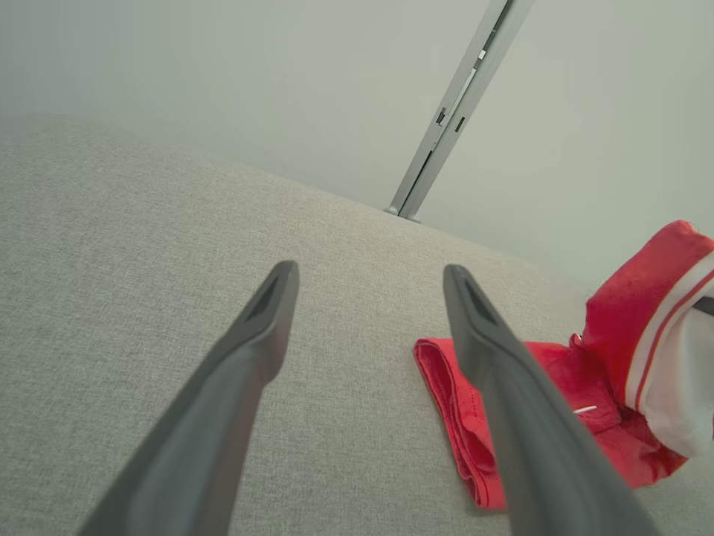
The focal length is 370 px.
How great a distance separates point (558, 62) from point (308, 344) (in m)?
0.832

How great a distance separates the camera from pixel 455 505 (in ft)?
0.745

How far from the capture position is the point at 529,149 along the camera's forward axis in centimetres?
85.1

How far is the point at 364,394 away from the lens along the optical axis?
10.09 inches

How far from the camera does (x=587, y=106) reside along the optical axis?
80.1 cm

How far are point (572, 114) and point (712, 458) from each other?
2.370 ft

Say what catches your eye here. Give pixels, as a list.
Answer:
- garment [597, 380]

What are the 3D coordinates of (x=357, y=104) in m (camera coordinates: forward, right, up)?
(0.769, 0.002, 0.354)

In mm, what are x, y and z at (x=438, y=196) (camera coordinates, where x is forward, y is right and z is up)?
(913, 208, 182)

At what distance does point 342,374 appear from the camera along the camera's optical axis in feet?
0.858

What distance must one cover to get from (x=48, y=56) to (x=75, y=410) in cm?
82.7

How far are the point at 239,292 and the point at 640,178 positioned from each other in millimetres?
1070

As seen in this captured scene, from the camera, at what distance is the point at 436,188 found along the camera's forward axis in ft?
2.948

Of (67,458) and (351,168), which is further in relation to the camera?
(351,168)

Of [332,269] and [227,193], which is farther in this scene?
[227,193]

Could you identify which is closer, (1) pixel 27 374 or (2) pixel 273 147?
(1) pixel 27 374

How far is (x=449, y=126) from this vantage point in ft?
2.664

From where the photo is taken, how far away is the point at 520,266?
1.853 feet
